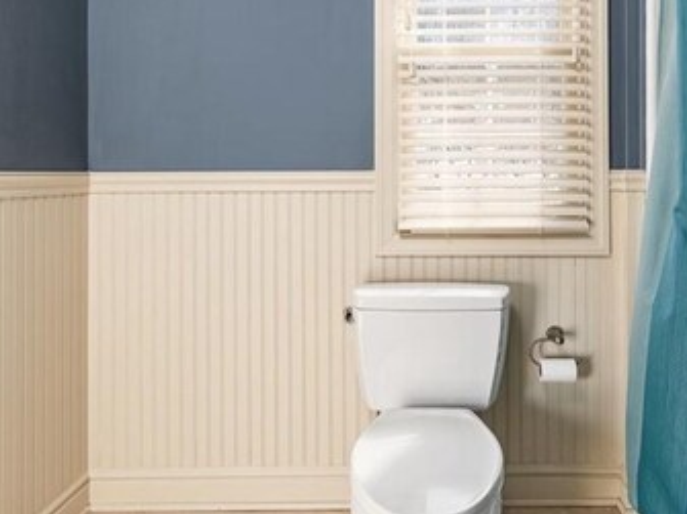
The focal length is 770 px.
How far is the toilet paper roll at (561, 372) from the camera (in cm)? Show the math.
Edges: (539, 370), (578, 370)
Actual size ≈ 11.7 cm
Size in pixels = 578 − 539 = 39 px
Depth = focal length × actual size / size in pixels = 770 × 11.7 / 39 = 231.0 cm
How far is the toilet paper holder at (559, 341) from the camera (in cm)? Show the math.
Edges: (529, 345), (570, 335)
Actual size ≈ 13.4 cm
Size in pixels = √((570 − 529)² + (345 − 335)²) = 42 px
Depth = focal length × actual size / size in pixels = 770 × 13.4 / 42 = 245.7 cm
